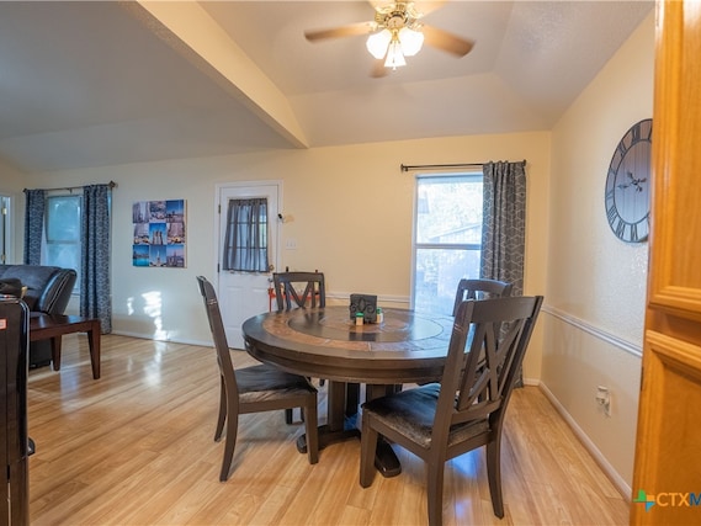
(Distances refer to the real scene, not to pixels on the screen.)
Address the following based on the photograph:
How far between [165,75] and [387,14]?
2103 mm

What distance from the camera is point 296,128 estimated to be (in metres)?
3.47

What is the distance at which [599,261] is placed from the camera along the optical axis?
212 centimetres

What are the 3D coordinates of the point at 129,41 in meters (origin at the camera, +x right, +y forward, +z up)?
(-1.61, 2.39, 1.61)

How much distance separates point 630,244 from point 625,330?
459 mm

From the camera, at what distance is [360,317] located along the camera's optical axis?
80.2 inches

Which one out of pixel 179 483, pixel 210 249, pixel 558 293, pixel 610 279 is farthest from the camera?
pixel 210 249

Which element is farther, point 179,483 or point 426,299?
point 426,299

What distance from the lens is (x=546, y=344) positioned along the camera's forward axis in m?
3.08

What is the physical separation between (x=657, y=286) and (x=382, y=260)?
2.97 metres

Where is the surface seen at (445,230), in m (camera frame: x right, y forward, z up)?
(0.98, 3.47, 0.33)

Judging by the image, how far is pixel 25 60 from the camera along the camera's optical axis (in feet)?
8.84

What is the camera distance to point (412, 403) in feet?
5.36

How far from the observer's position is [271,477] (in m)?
1.73

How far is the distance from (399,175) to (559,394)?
7.94ft

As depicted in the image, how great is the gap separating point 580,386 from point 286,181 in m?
3.33

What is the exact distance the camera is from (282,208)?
390 cm

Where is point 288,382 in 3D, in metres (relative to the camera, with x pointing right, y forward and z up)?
(-0.35, 1.85, -0.67)

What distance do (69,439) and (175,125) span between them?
3.18 metres

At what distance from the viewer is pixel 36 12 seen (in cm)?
214

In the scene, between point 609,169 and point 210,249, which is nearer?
point 609,169

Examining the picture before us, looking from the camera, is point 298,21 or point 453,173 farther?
point 453,173

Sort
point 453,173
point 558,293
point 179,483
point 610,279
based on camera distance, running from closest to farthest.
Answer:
1. point 179,483
2. point 610,279
3. point 558,293
4. point 453,173
